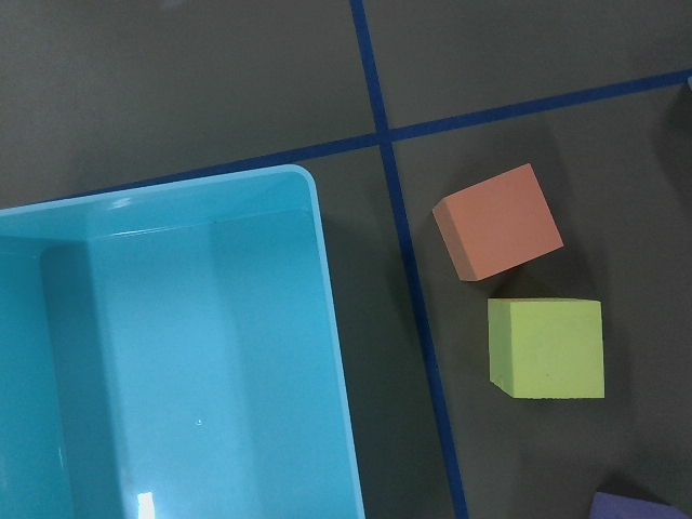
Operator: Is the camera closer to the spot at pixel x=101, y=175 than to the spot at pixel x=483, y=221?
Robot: no
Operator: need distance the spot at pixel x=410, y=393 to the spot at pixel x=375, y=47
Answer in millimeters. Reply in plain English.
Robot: The direct distance between the spot at pixel x=410, y=393 and the spot at pixel x=375, y=47 works out to 277 mm.
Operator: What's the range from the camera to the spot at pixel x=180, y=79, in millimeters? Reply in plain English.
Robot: The estimated depth of the spot at pixel x=180, y=79 from the camera is 405 mm.
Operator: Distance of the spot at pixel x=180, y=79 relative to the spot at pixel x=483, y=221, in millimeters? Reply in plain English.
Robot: Measured in 3D, the distance from the spot at pixel x=483, y=221 to the spot at pixel x=180, y=79 is 265 mm.
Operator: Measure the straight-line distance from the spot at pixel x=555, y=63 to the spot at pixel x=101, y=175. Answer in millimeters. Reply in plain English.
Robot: The estimated distance from the spot at pixel x=101, y=175 to the spot at pixel x=555, y=63 is 375 mm.
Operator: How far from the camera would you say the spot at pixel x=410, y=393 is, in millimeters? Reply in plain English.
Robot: In this image, the depth of the spot at pixel x=410, y=393 is roughly 395 mm.
